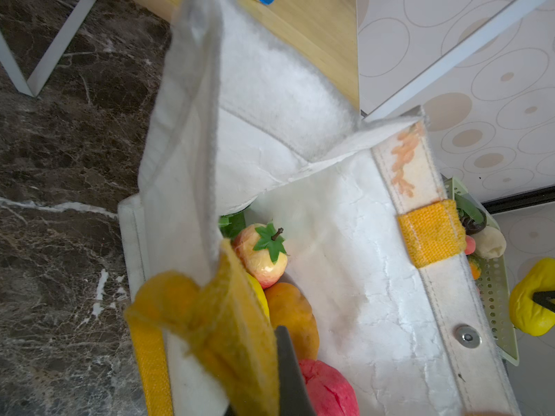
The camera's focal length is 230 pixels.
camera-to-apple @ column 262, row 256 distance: 21.7 centimeters
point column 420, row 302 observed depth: 18.3 centimeters
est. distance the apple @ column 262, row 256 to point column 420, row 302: 13.1 centimeters
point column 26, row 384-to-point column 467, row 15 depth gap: 22.6 centimeters
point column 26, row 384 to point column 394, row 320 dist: 29.8 centimeters
